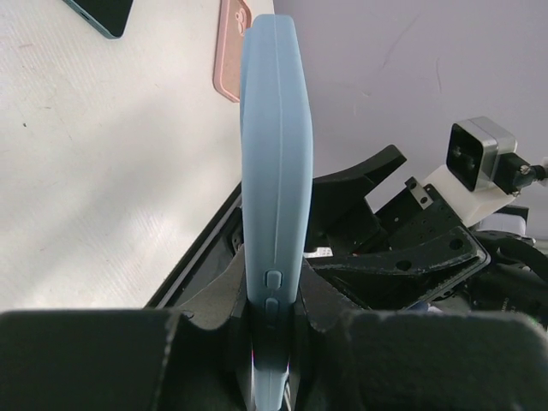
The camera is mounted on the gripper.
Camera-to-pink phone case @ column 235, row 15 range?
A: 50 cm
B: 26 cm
A
